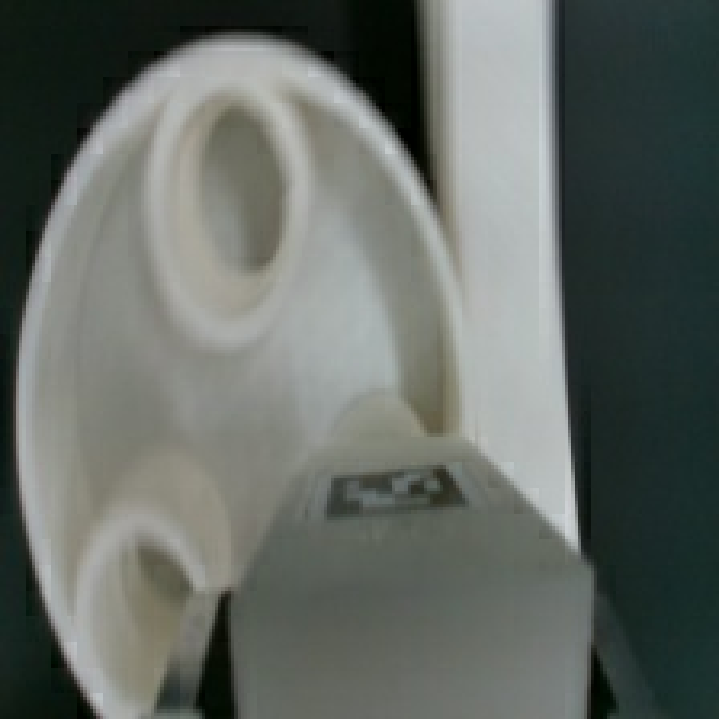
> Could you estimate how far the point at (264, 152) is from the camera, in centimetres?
12.3 centimetres
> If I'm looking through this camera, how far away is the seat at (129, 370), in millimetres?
128 millimetres
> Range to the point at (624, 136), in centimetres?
13.6 centimetres
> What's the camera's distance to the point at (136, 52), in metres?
0.126 metres
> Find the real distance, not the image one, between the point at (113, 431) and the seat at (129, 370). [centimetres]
1.0 centimetres
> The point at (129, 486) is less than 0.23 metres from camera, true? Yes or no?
Yes
